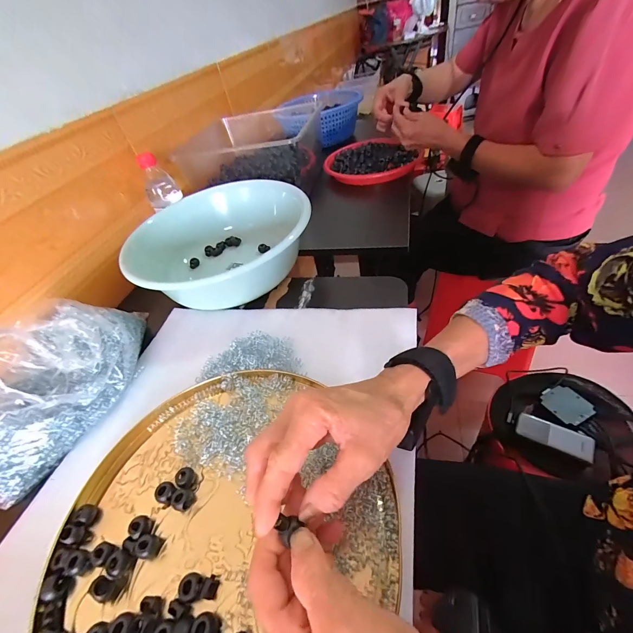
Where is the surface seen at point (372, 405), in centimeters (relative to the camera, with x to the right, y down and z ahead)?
(3.9, 6.3, 22.1)

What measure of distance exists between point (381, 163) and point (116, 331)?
0.637 meters

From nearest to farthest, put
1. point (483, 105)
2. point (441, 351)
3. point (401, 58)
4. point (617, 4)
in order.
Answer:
point (441, 351), point (617, 4), point (483, 105), point (401, 58)

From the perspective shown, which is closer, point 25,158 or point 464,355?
point 464,355

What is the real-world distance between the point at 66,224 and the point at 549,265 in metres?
0.618

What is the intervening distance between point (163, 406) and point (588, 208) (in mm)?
809

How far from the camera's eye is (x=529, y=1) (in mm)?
476

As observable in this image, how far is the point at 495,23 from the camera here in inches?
22.83

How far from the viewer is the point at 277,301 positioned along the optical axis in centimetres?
48.7

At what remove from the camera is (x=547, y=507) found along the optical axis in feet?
1.203

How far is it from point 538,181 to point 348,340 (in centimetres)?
50.1

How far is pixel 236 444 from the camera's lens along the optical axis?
315 millimetres

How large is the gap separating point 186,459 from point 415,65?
2524 mm

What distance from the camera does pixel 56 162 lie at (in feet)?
1.422

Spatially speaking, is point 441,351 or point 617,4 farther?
point 617,4

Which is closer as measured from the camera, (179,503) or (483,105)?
(179,503)

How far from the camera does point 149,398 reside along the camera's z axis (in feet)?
1.292

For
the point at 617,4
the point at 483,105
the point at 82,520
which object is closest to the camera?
the point at 82,520

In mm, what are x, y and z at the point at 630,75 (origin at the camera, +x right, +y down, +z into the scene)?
(439, -338, 439)

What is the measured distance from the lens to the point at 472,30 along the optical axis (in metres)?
1.601

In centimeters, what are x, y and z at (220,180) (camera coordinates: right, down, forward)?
(-22.6, -32.0, 73.6)

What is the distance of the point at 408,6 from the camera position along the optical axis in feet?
4.696

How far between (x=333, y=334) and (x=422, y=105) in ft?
2.182
